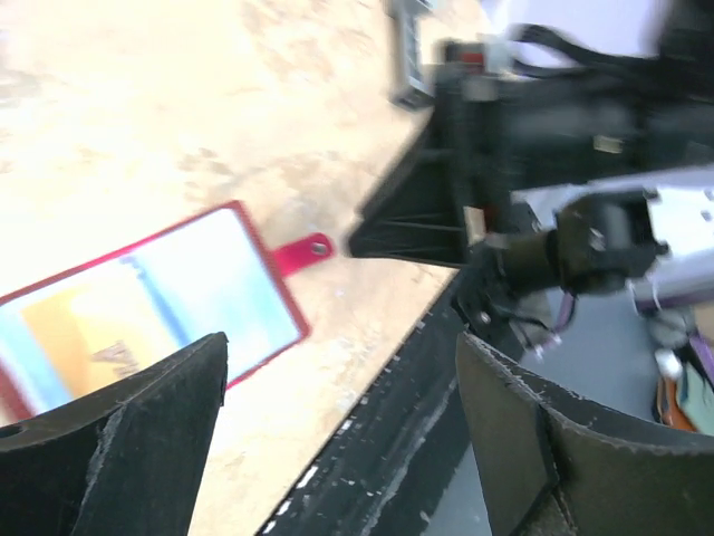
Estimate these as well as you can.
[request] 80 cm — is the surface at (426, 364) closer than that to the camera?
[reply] Yes.
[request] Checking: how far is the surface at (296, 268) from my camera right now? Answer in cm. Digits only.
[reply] 31.8
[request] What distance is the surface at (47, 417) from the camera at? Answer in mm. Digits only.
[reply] 79
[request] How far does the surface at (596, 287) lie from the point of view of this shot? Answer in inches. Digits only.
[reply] 14.7
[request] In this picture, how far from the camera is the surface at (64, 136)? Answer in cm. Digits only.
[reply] 24.0
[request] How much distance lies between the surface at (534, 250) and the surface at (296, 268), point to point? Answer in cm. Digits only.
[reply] 24.3
